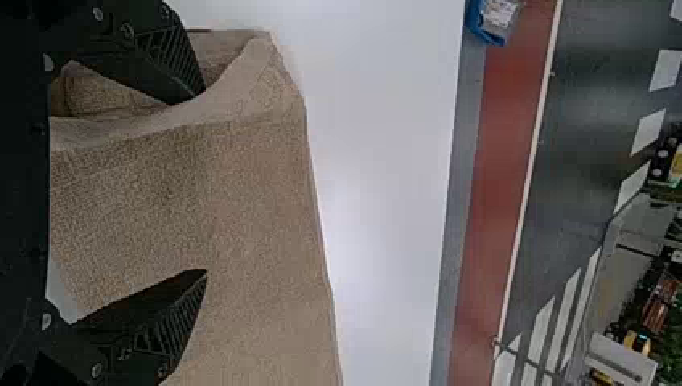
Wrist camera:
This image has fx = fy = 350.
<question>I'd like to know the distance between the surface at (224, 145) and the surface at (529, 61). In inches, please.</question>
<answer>102.3 inches.</answer>
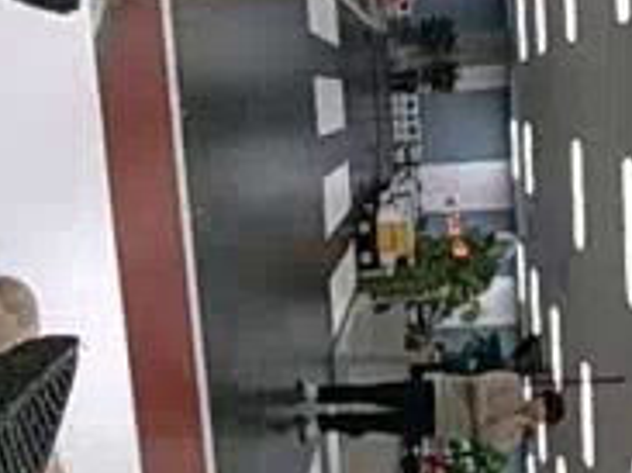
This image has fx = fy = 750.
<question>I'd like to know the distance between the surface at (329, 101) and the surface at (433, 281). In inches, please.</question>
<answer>107.2 inches.</answer>
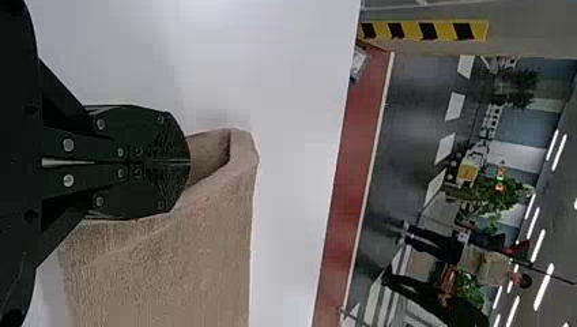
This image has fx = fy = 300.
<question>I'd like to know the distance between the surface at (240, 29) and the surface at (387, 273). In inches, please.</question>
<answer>206.8 inches.</answer>
